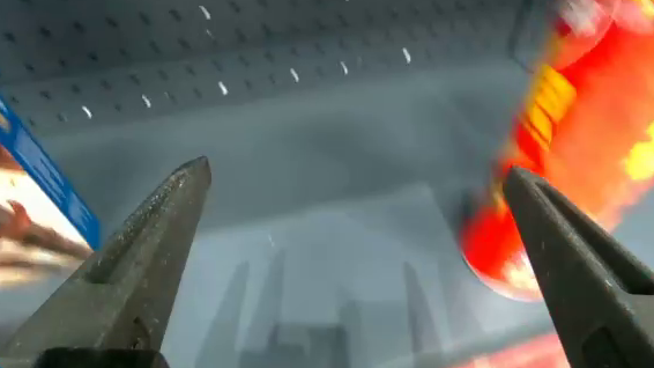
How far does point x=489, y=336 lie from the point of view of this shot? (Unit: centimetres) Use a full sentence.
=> The photo places point x=489, y=336 at a depth of 21 centimeters.
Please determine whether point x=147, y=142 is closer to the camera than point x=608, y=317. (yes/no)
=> No
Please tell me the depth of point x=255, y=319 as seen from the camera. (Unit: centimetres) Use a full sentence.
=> The depth of point x=255, y=319 is 22 centimeters.
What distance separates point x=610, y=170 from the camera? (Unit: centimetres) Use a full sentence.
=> The distance from the camera to point x=610, y=170 is 16 centimeters.
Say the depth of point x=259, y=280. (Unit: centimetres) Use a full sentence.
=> The camera is separated from point x=259, y=280 by 23 centimeters.
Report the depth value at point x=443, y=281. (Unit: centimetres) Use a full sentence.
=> The camera sees point x=443, y=281 at a depth of 24 centimeters.
